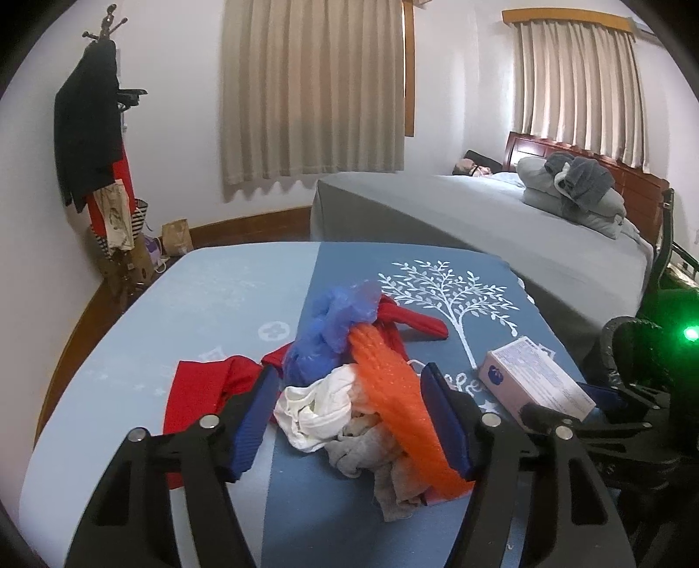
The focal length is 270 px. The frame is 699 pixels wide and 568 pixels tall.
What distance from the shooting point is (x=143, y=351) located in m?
0.231

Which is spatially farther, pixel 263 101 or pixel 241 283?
pixel 263 101

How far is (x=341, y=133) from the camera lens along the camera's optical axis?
72.43 inches

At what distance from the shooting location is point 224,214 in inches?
73.17

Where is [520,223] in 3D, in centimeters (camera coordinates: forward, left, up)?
(85.3, -65.8, 28.7)

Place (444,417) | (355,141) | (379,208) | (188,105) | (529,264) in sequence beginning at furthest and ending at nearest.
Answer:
1. (355,141)
2. (188,105)
3. (379,208)
4. (529,264)
5. (444,417)

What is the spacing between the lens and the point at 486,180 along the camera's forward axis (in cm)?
192.2

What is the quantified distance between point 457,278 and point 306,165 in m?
1.898

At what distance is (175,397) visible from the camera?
15.3cm

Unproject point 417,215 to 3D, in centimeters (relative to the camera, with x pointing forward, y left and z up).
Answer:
(90.5, -24.5, 29.6)

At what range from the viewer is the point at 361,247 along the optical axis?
449mm

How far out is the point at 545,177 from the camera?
3.750 feet

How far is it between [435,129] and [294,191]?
5.294 feet

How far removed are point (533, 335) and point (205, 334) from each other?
0.377m

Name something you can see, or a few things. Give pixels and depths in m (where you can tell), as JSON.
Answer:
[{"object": "coat rack", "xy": [91, 131]}, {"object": "blue tablecloth", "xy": [174, 306], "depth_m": 0.307}, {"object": "orange foam net", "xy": [389, 393]}, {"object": "grey bed", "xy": [480, 209], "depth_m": 0.963}, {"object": "blue plastic bag", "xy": [332, 323], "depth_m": 0.177}, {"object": "red cloth", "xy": [201, 389], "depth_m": 0.163}]

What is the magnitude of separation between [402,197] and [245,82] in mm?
1499

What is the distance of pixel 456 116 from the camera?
2.263 metres

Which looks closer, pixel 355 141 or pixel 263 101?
pixel 263 101
